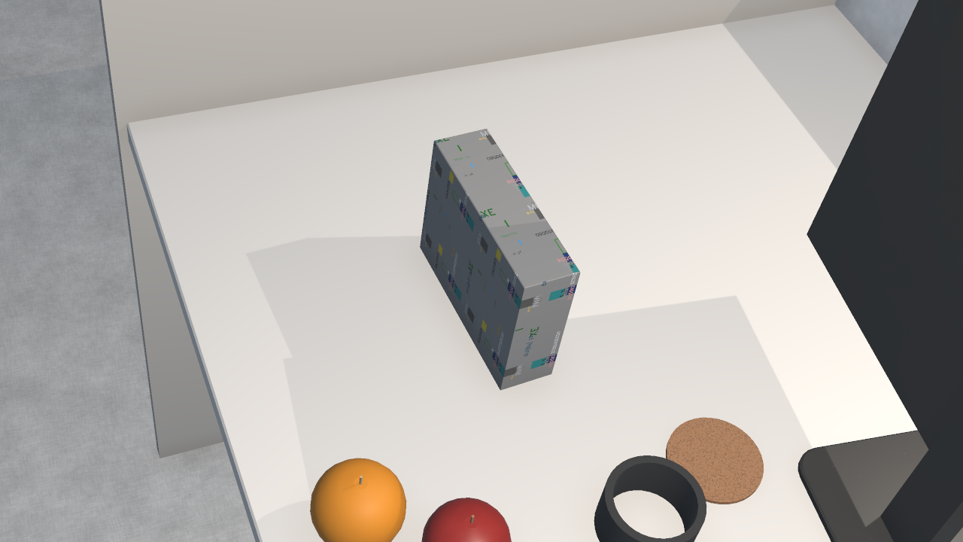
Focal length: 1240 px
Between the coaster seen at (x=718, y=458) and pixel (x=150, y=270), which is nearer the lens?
the coaster seen at (x=718, y=458)

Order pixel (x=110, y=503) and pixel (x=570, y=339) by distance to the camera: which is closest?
pixel (x=570, y=339)

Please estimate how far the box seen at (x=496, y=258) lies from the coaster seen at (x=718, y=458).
0.9ft

